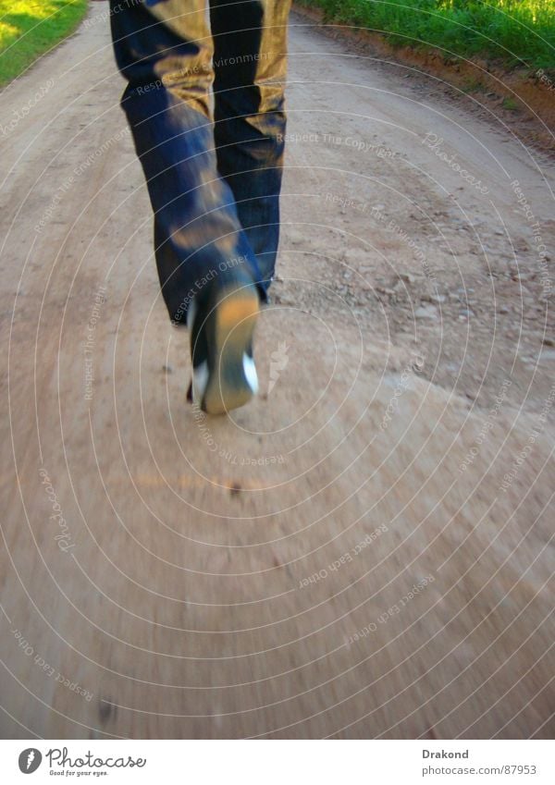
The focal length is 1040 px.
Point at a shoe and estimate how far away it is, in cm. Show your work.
Location: (224, 343)
Edges: (218, 413), (228, 271)
Span in the image = √((228 - 218)² + (413 - 271)²) = 142 px
Real span ≈ 27.0 cm
Distance from the camera = focal length · real span / span in the image = 1040 · 27.0 / 142 = 197.7 cm
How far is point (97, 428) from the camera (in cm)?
225.2
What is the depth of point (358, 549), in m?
1.927
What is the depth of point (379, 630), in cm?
179.3
